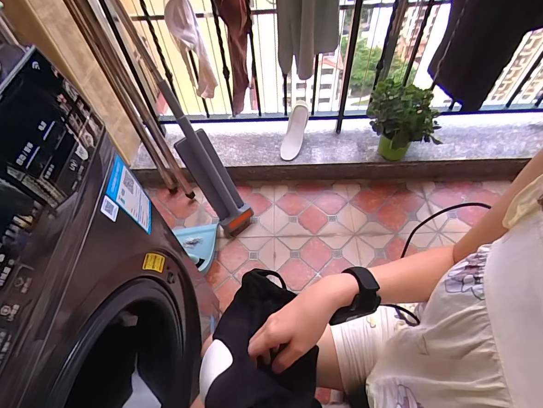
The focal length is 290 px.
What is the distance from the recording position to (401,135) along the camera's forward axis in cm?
103.8

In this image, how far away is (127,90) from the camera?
2.990 feet

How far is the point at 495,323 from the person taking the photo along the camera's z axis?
21.6 cm

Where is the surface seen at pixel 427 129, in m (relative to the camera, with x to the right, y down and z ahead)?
(0.546, -0.258, 1.026)

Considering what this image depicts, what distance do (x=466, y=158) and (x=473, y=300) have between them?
1.155 metres

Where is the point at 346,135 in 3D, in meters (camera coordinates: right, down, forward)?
(0.330, -0.299, 1.286)

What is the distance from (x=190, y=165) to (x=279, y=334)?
2.426 feet

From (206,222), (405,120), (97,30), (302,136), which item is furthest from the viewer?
(302,136)

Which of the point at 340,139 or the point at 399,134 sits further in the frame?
the point at 340,139

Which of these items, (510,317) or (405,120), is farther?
(405,120)

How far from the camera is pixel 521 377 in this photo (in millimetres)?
190

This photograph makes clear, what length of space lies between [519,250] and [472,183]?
120.4 cm

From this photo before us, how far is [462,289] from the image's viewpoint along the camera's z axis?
9.88 inches

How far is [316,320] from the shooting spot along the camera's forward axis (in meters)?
0.349

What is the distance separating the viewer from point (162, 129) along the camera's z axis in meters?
1.299

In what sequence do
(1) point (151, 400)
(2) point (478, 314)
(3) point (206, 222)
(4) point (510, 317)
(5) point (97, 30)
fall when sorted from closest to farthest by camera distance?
(4) point (510, 317) → (2) point (478, 314) → (1) point (151, 400) → (5) point (97, 30) → (3) point (206, 222)

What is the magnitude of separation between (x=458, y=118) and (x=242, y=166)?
0.953m

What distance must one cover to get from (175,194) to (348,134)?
2.581ft

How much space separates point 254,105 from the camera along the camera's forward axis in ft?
4.054

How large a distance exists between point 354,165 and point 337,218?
235 millimetres

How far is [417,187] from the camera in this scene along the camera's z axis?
1.212 m

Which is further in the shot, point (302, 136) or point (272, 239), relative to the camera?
point (302, 136)

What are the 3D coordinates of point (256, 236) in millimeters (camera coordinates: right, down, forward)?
(-54, 119, 1096)
